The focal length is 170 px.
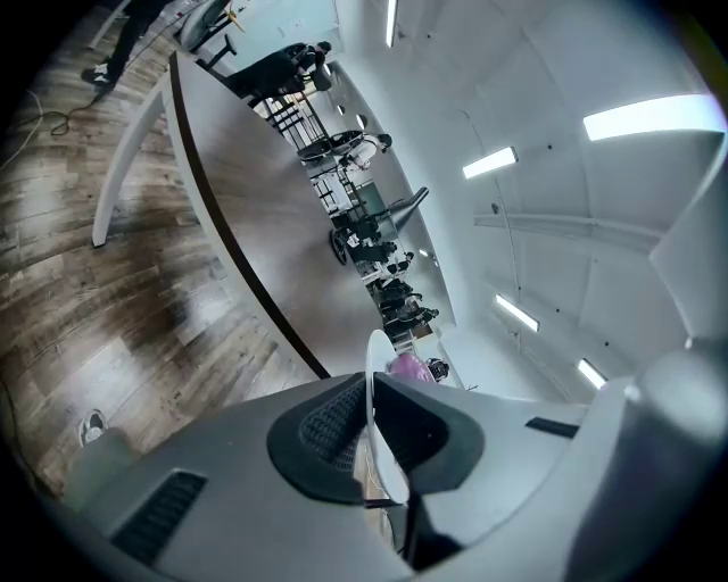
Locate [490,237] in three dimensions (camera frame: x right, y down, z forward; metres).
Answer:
(2.805, -1.191, 3.307)

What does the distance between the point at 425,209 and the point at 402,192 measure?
1.230m

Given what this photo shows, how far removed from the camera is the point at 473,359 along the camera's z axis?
3.681 m

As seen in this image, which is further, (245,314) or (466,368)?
(466,368)

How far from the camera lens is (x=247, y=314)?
3.285 ft

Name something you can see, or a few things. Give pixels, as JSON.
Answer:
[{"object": "eggplant", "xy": [407, 368]}, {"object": "thin plate", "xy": [378, 355]}]

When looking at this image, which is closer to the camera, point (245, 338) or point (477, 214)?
point (245, 338)

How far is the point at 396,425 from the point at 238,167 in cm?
45.5

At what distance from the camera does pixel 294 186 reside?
1.810 ft

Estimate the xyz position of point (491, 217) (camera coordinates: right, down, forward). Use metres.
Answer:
(2.647, -1.522, 3.009)

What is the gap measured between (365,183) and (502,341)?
563.7 centimetres

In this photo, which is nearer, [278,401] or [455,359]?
[278,401]

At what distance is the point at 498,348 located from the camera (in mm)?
3550

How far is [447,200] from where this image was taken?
354.1 centimetres

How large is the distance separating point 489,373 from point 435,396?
4.592 metres

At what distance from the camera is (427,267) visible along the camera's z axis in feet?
15.635

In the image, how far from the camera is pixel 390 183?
440.4cm

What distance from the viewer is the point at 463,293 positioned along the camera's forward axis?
14.416 feet
